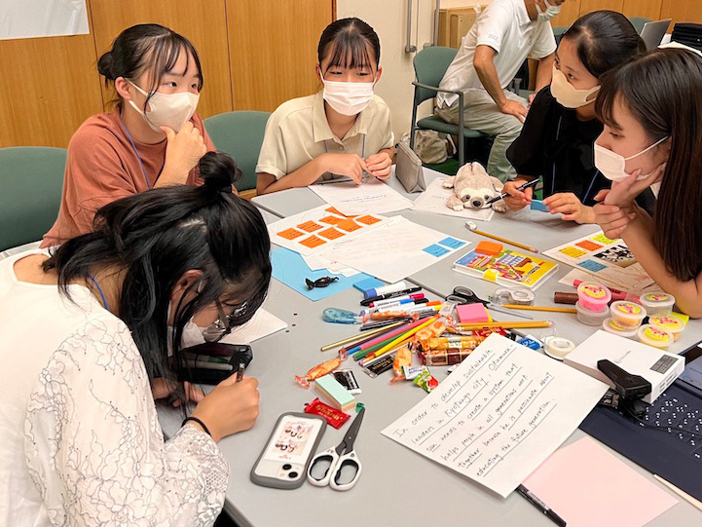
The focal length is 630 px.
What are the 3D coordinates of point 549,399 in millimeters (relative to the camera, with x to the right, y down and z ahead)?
(341, 234, 1068)

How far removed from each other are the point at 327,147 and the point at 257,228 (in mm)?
1339

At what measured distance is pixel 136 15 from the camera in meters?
2.96

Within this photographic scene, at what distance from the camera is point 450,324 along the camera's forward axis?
128 centimetres

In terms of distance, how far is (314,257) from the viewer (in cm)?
161

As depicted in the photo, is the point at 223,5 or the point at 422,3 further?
the point at 422,3

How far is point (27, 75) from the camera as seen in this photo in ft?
9.08

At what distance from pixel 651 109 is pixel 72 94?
2.54 metres

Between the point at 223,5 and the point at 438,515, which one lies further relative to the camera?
the point at 223,5

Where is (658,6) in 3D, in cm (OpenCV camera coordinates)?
(290, -242, 570)

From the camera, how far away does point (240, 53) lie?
11.0 ft

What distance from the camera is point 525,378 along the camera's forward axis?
112 cm

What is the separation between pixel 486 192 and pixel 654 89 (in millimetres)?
690

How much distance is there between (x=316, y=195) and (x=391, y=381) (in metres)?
1.02

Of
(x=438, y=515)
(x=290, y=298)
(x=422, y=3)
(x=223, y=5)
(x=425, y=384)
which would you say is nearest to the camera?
(x=438, y=515)

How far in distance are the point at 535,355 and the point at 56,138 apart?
2533mm

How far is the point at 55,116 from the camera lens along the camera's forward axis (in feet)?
9.46

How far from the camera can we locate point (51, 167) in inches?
80.0

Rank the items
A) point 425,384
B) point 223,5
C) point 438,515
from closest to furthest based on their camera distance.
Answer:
point 438,515 → point 425,384 → point 223,5

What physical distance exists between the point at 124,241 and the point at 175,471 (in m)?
0.34

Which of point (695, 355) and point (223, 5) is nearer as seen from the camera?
point (695, 355)

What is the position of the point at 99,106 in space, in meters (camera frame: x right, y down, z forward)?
(-1.18, -0.74, 3.02)

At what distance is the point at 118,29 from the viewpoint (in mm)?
2936
